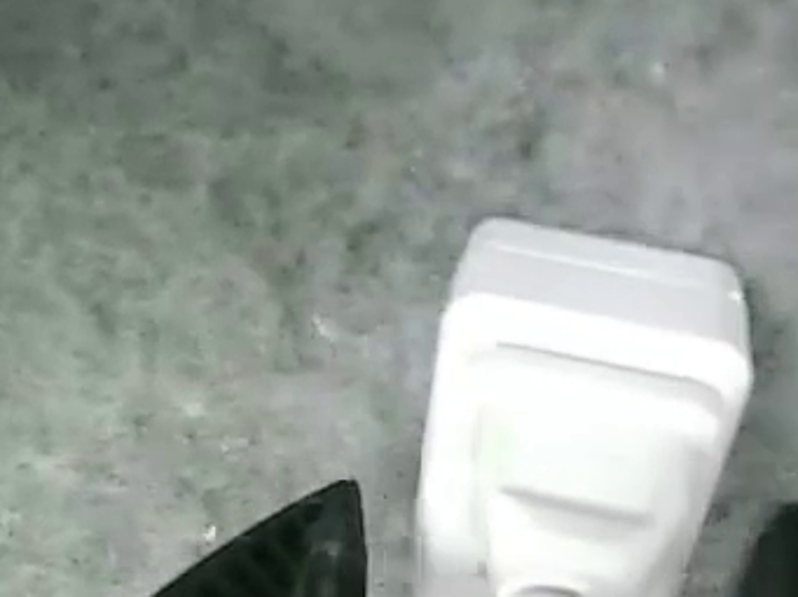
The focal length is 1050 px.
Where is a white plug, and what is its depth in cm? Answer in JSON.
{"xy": [595, 371], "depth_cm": 10.0}
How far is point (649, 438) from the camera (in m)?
0.099
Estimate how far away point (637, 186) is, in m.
0.110
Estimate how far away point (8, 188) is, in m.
0.119
